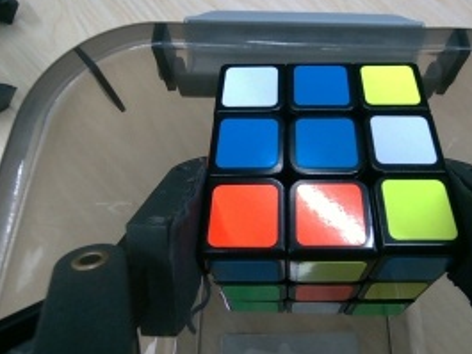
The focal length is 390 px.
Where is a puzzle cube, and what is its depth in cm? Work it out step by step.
Pixel: (325, 153)
Edges: (207, 185), (449, 190)
Apparent size = √((449 − 207)² + (190 − 185)²) = 242 px
Actual size ≈ 5.4 cm
Distance from the camera = focal length × actual size / apparent size = 390 × 5.4 / 242 = 8.7 cm
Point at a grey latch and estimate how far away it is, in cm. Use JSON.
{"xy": [303, 29], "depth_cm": 11.8}
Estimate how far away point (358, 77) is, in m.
0.105
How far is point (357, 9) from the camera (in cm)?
29.2
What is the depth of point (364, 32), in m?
0.117
